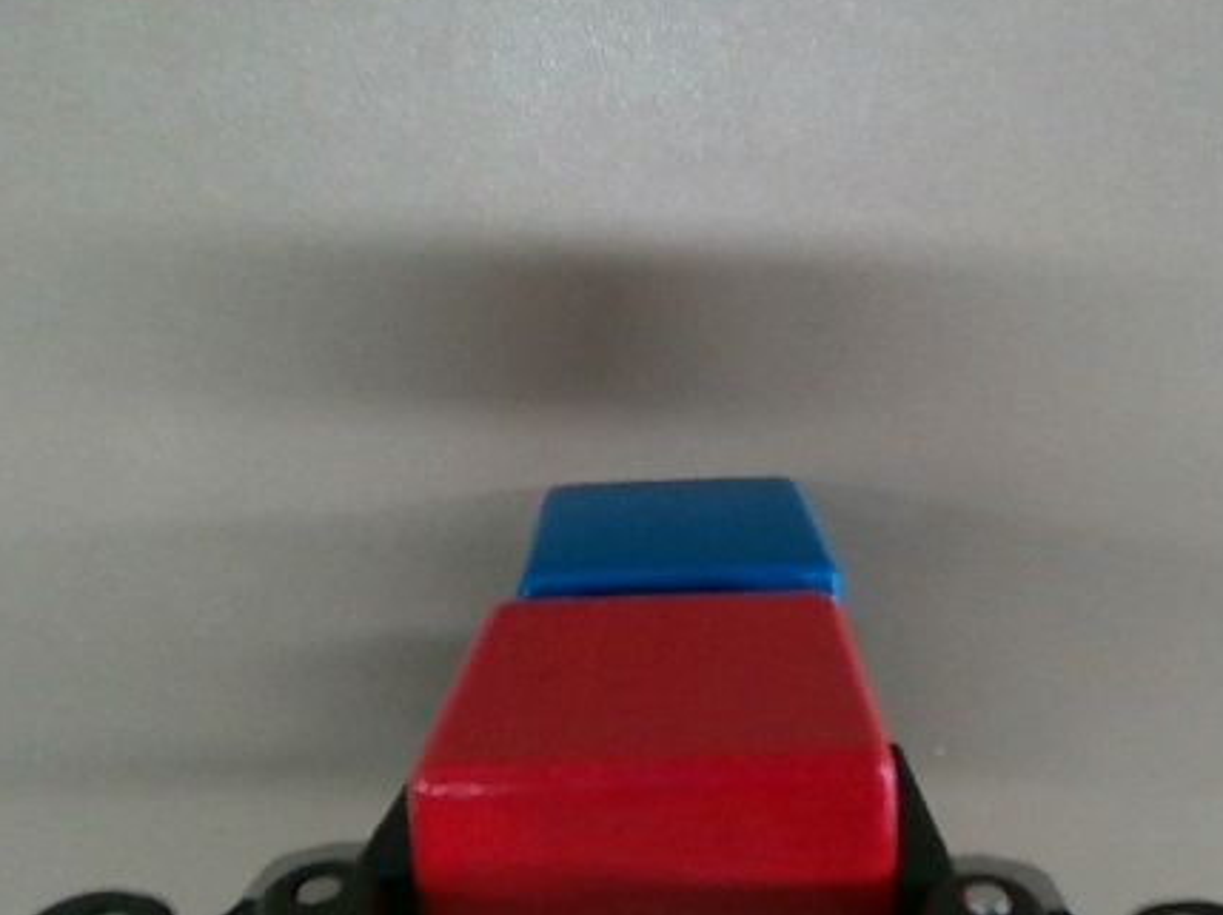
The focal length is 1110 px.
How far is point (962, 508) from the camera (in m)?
0.22
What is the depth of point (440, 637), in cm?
21.5
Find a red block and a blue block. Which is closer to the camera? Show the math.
Red block: at (651, 791), depth: about 12.0 cm
Blue block: at (625, 534), depth: about 18.5 cm
Depths: 12.0 < 18.5
Closer to the camera: red block
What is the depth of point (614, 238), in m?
0.20
